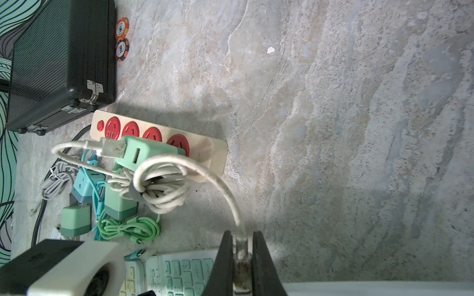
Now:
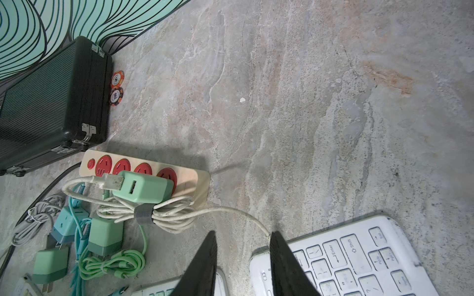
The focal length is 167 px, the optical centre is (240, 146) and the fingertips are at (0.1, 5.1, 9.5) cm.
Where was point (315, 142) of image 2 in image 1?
[371, 110]
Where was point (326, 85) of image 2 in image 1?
[401, 24]
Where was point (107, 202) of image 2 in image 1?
[110, 172]
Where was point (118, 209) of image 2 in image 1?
[120, 181]
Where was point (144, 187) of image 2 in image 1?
[149, 156]
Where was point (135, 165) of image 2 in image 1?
[144, 130]
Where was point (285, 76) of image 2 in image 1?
[334, 13]
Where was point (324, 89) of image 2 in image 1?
[395, 30]
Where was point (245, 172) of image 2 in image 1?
[270, 144]
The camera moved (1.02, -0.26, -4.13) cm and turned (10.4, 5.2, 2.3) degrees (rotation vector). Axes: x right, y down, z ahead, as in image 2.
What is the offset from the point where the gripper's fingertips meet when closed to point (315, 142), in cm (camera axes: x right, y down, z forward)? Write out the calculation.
Match in image 1: (371, 110)
Lens distortion: small
Corrected for the turn = (371, 110) rotated by (-10.4, -5.2, -2.3) degrees = (345, 138)
Shift in x = 345 - 315 = 30 px
Pixels from centre = 345 - 240 = 105 px
Depth = (focal length * move right - pixels from centre * move ahead) / shift = (167 * 1.02 - 105 * (-4.13)) / 30 = (170.34 - (-433.65)) / 30 = 603.99 / 30 = 20.1 cm
Right of the camera = (x - centre x) * depth / focal length = (315 - 240) * 20.1 / 167 = 9.0 cm
Down from the camera = (y - centre y) * depth / focal length = (142 - 146) * 20.1 / 167 = -0.5 cm
Offset = (right, down, depth) - fingertips = (9.0, -0.5, 20.1) - (0.1, 5.1, 9.5) = (8.9, -5.6, 10.6) cm
Between the fingers? no
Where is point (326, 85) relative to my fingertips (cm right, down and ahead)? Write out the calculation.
Match in image 1: (401, 24)
Lens distortion: small
Corrected for the turn = (401, 24) rotated by (-10.4, -5.2, -2.3) degrees = (357, 67)
Shift in x = 357 - 326 = 31 px
Pixels from centre = 357 - 240 = 117 px
Depth = (focal length * move right - pixels from centre * move ahead) / shift = (167 * 1.02 - 117 * (-4.13)) / 31 = (170.34 - (-483.21)) / 31 = 653.55 / 31 = 21.1 cm
Right of the camera ≈ 10.9 cm
Down from the camera ≈ -7.2 cm
Offset = (right, down, depth) - fingertips = (10.9, -7.2, 21.1) - (0.1, 5.1, 9.5) = (10.8, -12.3, 11.6) cm
Between the fingers? no
